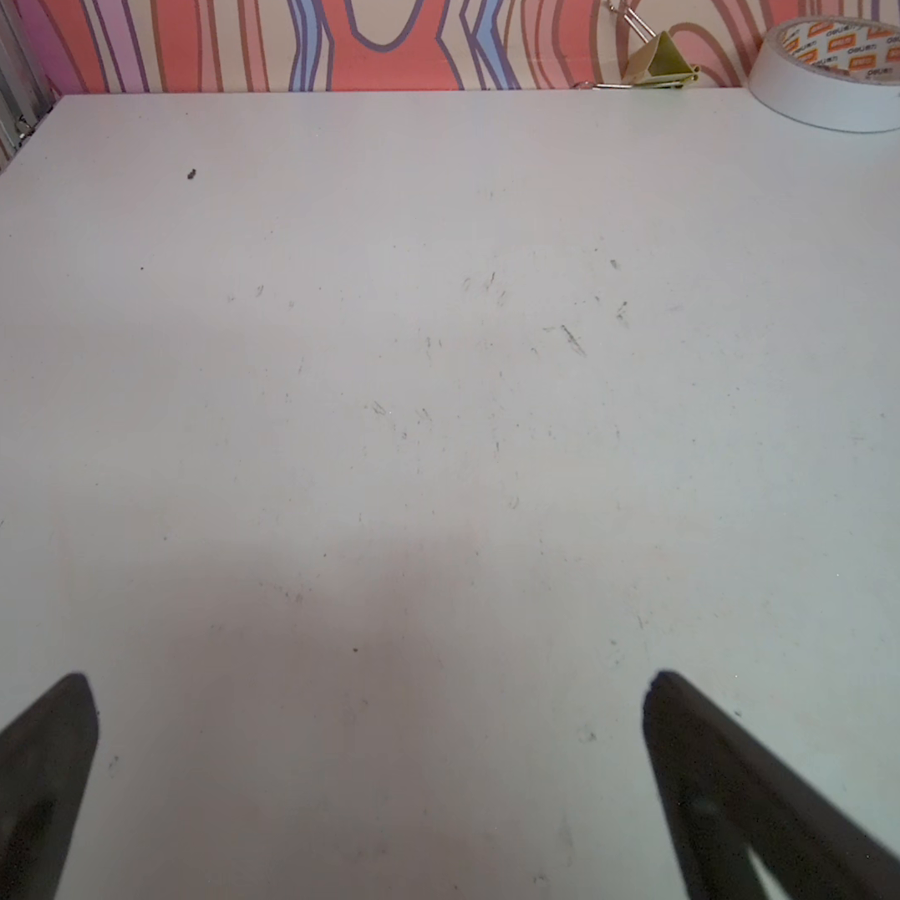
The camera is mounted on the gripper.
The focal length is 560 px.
Forward gap along the tool axis between gripper tips and the tape roll? Reply in plain English.
Answer:
The forward distance from the fingertips along the gripper's axis to the tape roll is 27.7 cm.
how much further does the gripper need to advance to be level with the binder clip
Reply in plain English.
Answer:
Ignoring sideways offset, the binder clip is ahead of the fingertips along the gripper's pointing direction by 34.8 cm.
How far must I translate sideways so my jaws align with the binder clip? Reply in plain English.
Answer:
Centering the tool tip on the binder clip calls for a sideways translation of 18.7 cm to the right.
Relative to the hand, does the tape roll fall on the left or right? Reply in plain English.
Answer:
Relative to the end effector, the tape roll falls on the right.
In the gripper's own coordinates, how far up or down is the tape roll from its approach axis? Reply in plain English.
Answer:
The vertical component of the tape roll's offset from the gripper axis, in the wrist image, is 8.4 cm up.
